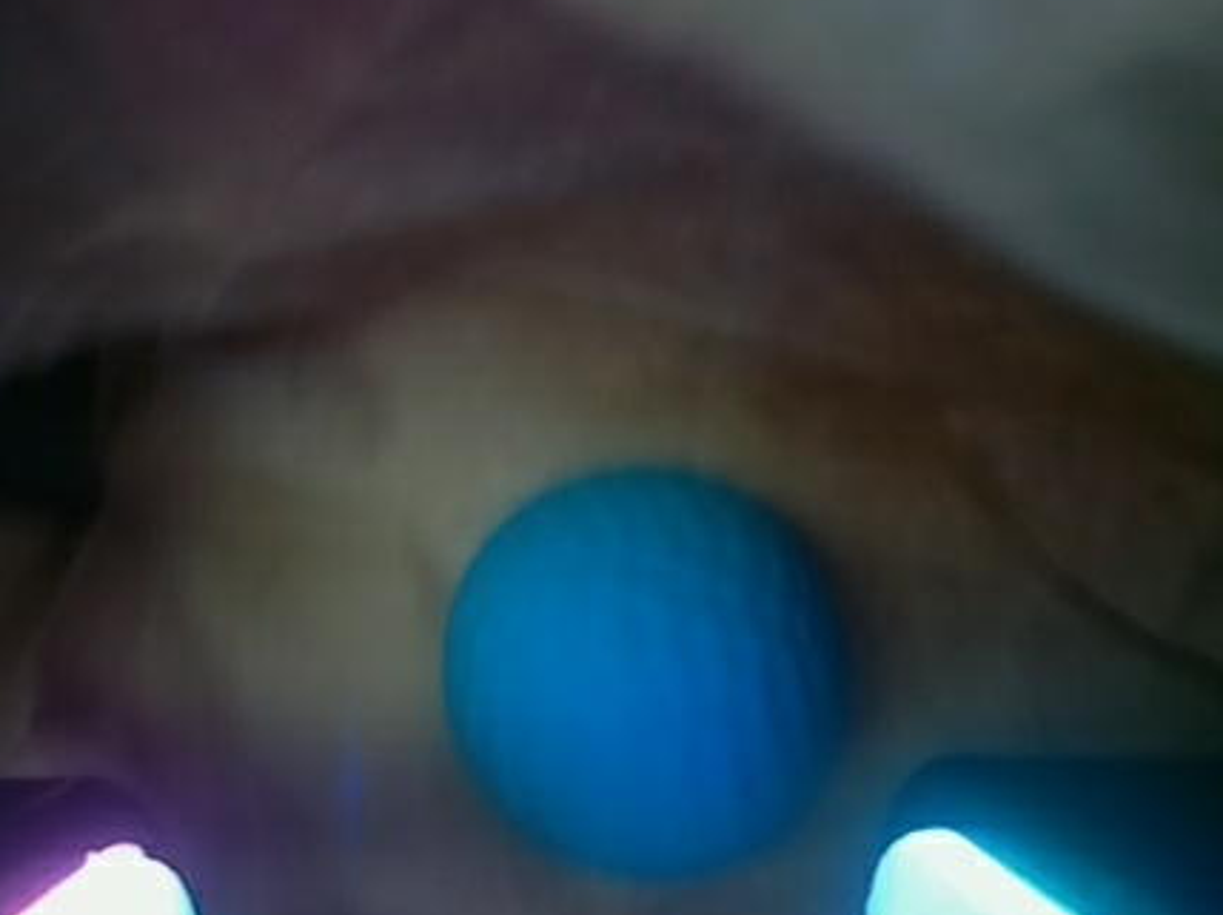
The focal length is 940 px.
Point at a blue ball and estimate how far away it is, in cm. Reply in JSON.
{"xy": [645, 676], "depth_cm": 8.7}
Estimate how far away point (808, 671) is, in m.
0.089
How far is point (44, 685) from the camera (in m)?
0.114
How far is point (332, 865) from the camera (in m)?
0.107
